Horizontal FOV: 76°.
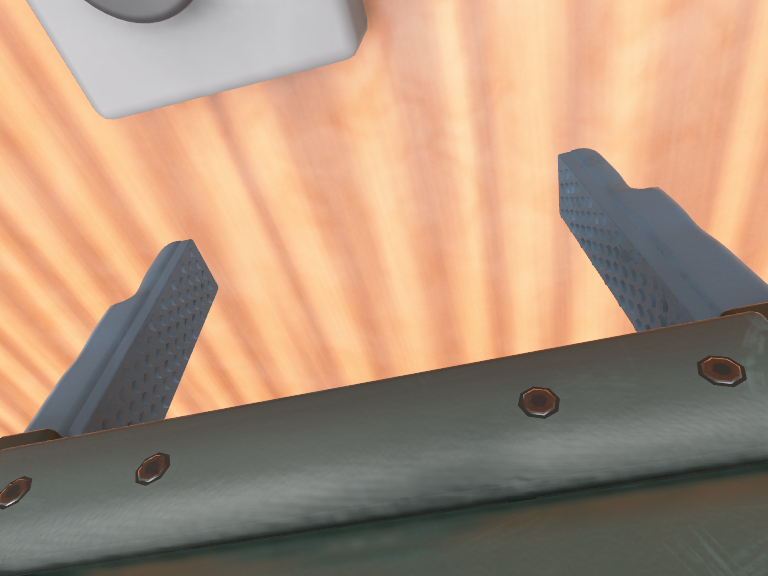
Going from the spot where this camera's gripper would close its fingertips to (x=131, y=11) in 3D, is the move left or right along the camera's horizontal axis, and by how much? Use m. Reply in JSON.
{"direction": "left", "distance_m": 0.096}

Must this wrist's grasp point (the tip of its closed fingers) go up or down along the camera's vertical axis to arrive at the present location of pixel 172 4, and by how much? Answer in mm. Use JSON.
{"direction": "up", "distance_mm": 90}

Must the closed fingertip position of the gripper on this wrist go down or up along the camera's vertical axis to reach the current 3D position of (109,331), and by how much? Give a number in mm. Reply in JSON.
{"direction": "down", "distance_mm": 30}

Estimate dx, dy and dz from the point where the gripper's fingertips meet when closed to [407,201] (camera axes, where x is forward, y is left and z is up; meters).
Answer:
(0.166, -0.018, 0.037)

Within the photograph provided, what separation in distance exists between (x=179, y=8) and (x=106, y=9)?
2.9 centimetres

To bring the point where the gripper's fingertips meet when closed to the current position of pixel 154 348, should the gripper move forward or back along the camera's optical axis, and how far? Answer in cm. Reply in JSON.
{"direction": "back", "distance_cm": 3.0}

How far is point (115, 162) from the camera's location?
318 mm

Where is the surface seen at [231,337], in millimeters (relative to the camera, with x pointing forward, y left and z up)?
(416, 129, -42)

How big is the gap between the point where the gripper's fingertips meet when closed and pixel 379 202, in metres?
0.172

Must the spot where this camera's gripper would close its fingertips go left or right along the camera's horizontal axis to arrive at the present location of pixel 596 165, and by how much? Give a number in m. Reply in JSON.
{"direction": "right", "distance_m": 0.058}

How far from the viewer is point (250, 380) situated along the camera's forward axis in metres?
0.452

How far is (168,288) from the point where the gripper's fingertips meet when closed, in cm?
6.1

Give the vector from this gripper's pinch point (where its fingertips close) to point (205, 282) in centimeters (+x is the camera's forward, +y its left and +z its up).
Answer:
(0.3, 5.3, -1.7)

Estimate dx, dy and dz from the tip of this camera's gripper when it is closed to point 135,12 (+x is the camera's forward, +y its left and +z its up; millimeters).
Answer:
(41, 94, 88)

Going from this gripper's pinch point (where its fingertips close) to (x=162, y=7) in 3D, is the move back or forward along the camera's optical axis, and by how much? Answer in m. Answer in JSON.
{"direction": "forward", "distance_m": 0.039}

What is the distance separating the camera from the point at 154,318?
0.124m

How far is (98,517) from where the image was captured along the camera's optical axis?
6.1 centimetres

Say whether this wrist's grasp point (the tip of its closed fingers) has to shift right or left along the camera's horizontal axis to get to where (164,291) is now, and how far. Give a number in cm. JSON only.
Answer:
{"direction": "left", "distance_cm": 5.6}
